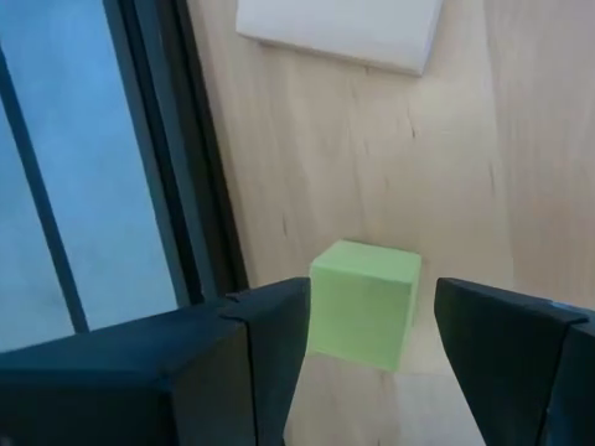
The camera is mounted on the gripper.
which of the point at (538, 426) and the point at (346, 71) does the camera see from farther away the point at (346, 71)
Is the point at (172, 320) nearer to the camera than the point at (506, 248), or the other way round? the point at (172, 320)
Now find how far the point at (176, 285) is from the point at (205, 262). 16 millimeters
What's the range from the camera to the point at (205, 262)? 158 millimeters
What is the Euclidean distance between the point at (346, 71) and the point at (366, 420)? 130 millimeters
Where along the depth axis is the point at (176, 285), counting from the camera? 162 millimeters
